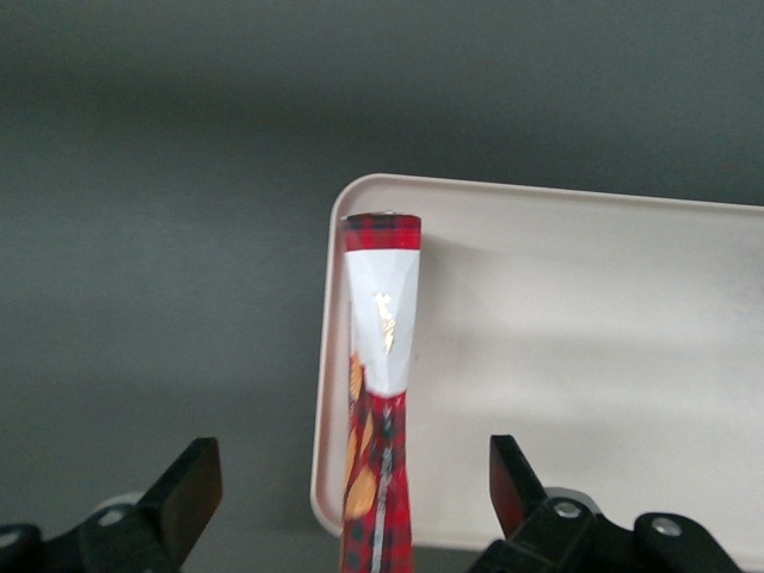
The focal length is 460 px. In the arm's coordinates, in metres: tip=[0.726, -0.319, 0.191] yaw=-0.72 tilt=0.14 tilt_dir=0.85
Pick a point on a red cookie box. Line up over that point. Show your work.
Red cookie box: at (382, 358)
Spot straight below the gripper: (361, 391)
Gap right in the picture: about 0.011 m
Gap up in the picture: about 0.018 m
Picture right, in the arm's axes = (cos(yaw), sin(yaw)) = (cos(-0.72), sin(-0.72)) = (0.752, -0.659)
Picture up, in the arm's axes = (-sin(yaw), cos(yaw)) = (0.659, 0.752)
Move = gap right * picture right + gap up * picture up = 0.011 * (0.752, -0.659) + 0.018 * (0.659, 0.752) = (0.020, 0.006) m
New position = tip + move = (0.726, -0.319) + (0.020, 0.006) = (0.746, -0.313) m
Distance to move = sqrt(0.020^2 + 0.006^2) = 0.021 m
Lined up before moving (within 0.02 m)? 0.021 >= 0.02, so no
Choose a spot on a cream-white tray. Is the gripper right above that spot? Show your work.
Cream-white tray: at (573, 358)
Spot straight below the gripper: (361, 391)
Gap right in the picture: about 0.151 m
Gap up in the picture: about -0.002 m
Picture right, in the arm's axes = (cos(yaw), sin(yaw)) = (cos(-0.72), sin(-0.72)) = (0.752, -0.659)
Picture up, in the arm's axes = (-sin(yaw), cos(yaw)) = (0.659, 0.752)
Move = gap right * picture right + gap up * picture up = 0.151 * (0.752, -0.659) + (-0.002) * (0.659, 0.752) = (0.112, -0.101) m
New position = tip + move = (0.726, -0.319) + (0.112, -0.101) = (0.838, -0.420) m
Distance to move = sqrt(0.112^2 + (-0.101)^2) = 0.151 m
Lined up (within 0.02 m)? 0.151 >= 0.02, so no
